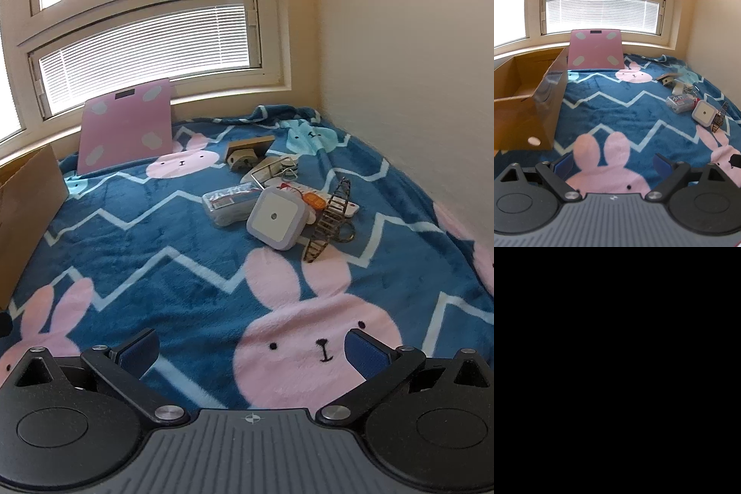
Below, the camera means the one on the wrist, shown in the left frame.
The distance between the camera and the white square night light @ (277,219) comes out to 32.8 centimetres.
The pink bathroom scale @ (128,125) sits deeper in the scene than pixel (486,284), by 38.9 centimetres.
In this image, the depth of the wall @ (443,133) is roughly 29.8 centimetres.
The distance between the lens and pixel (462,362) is 6.7 centimetres.
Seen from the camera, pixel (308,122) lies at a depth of 66.2 centimetres.
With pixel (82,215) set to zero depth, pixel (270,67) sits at 24.8 centimetres.
